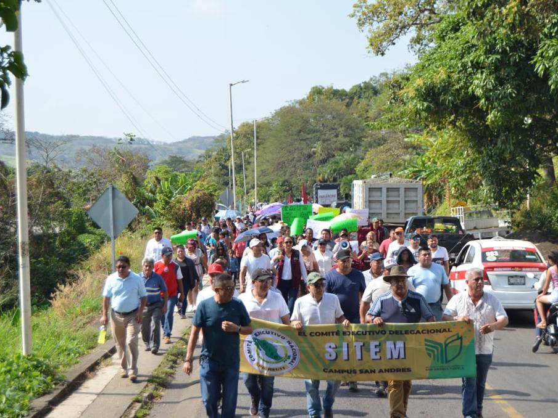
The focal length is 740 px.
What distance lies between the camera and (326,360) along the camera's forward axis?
25.9 ft

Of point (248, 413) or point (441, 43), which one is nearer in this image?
point (248, 413)

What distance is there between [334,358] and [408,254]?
296cm

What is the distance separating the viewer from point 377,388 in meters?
9.33

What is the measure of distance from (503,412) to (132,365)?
5013 mm

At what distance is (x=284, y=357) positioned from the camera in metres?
7.94

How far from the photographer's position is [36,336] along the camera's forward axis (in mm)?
13011

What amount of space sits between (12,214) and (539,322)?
1833 centimetres

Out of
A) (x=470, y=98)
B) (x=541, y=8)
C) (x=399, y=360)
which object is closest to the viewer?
(x=399, y=360)

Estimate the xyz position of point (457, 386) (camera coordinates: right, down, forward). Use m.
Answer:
(2.33, 2.32, 9.65)

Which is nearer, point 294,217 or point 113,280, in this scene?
point 113,280

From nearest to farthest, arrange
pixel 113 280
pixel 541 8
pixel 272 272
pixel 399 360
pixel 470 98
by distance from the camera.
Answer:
1. pixel 399 360
2. pixel 113 280
3. pixel 272 272
4. pixel 541 8
5. pixel 470 98

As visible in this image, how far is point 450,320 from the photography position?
7804 millimetres

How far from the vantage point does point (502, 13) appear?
19.1 m

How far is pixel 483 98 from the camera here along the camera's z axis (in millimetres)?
21282

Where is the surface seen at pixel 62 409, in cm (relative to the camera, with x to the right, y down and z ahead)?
(-261, 243, 892)

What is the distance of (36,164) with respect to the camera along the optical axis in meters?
32.0

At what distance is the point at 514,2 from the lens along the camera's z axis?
1866cm

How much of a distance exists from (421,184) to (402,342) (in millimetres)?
26669

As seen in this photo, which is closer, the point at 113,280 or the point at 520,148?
the point at 113,280

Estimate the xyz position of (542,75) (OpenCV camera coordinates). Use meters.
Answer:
(6.94, -3.52, 19.44)

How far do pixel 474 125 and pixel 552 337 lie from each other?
550 inches

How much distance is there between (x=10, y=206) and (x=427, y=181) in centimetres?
2650
